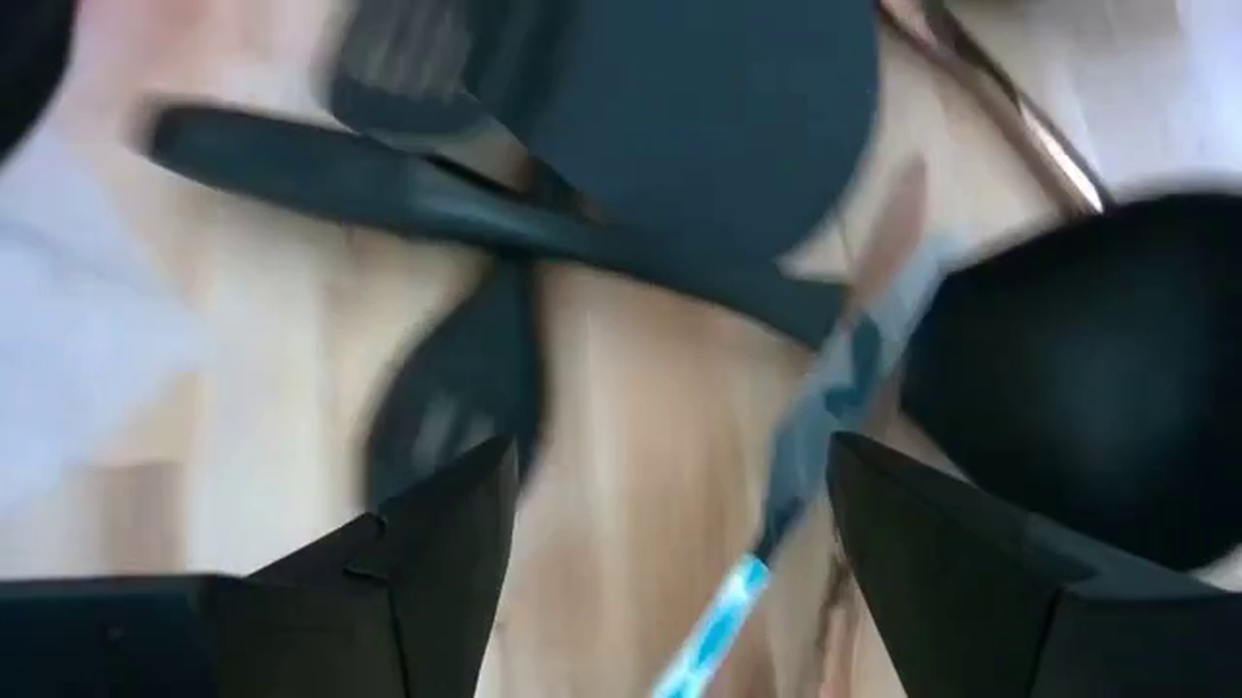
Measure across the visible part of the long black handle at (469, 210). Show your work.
Actual size ≈ 22.1 cm
Edge pixels: (153, 127), (840, 309)
Size in pixels = √((840 - 153)² + (309 - 127)²) = 711 px
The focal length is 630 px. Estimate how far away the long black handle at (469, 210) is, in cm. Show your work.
Depth = focal length × actual size / size in pixels = 630 × 22.1 / 711 = 19.6 cm
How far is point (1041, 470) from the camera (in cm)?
16.1
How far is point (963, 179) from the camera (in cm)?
21.0
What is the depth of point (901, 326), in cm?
19.2
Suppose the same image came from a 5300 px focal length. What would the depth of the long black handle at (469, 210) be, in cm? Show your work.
Depth = focal length × actual size / size in pixels = 5300 × 22.1 / 711 = 164.7 cm
